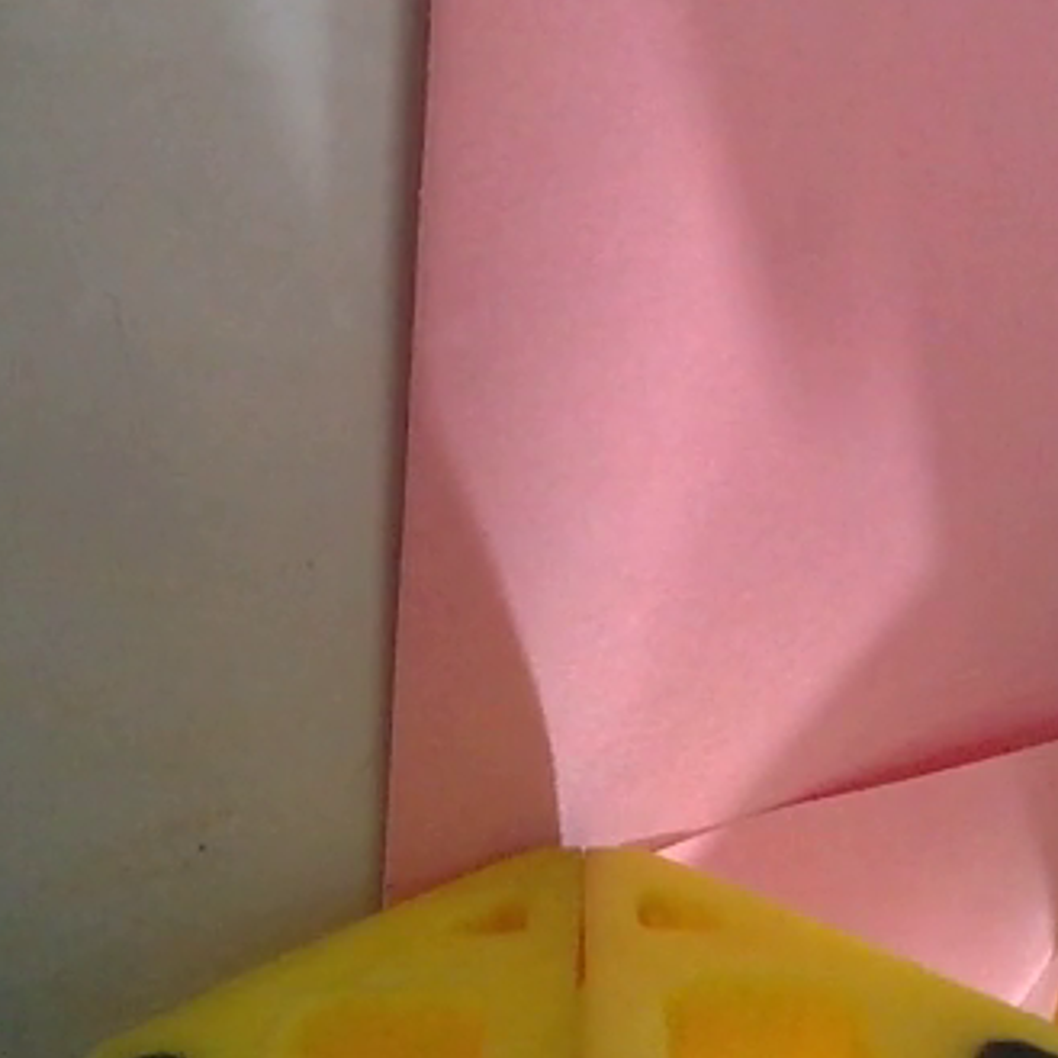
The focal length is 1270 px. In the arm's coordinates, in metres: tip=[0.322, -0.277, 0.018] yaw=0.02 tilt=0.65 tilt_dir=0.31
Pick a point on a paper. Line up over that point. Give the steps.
Paper: pixel (882, 223)
Spot straight below the gripper: (574, 909)
Gap right in the picture ≈ 0.028 m
Gap up in the picture ≈ 0.048 m
Picture right, in the arm's axes = (cos(yaw), sin(yaw)) = (cos(0.02), sin(0.02)) = (1.000, 0.020)
Picture up, in the arm's axes = (-sin(yaw), cos(yaw)) = (-0.020, 1.000)
Move = gap right * picture right + gap up * picture up = 0.028 * (1.000, 0.020) + 0.048 * (-0.020, 1.000) = (0.027, 0.049) m
Goal = tip + move = (0.322, -0.277) + (0.027, 0.049) = (0.349, -0.228) m
Distance to move = sqrt(0.027^2 + 0.049^2) = 0.056 m
Lined up already (within 0.02 m)? 0.056 >= 0.02, so no
